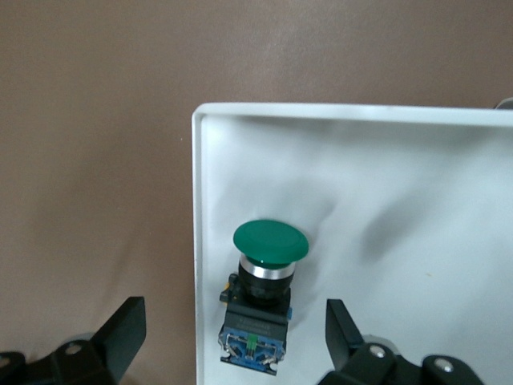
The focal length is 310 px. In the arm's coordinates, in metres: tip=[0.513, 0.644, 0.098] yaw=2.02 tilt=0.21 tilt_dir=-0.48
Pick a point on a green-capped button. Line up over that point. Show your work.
Green-capped button: at (269, 242)
Going straight down, the gripper lands at: (246, 284)
Gap right in the picture: about 0.012 m
Gap up in the picture: about 0.021 m
Picture right, in the arm's axes = (cos(yaw), sin(yaw)) = (cos(2.02), sin(2.02)) = (-0.434, 0.901)
Picture up, in the arm's axes = (-sin(yaw), cos(yaw)) = (-0.901, -0.434)
Move = gap right * picture right + gap up * picture up = 0.012 * (-0.434, 0.901) + 0.021 * (-0.901, -0.434) = (-0.024, 0.002) m
New position = tip + move = (0.513, 0.644) + (-0.024, 0.002) = (0.489, 0.646) m
Length of the move = sqrt((-0.024)^2 + 0.002^2) = 0.024 m
Lined up already (within 0.02 m)? 0.024 >= 0.02, so no
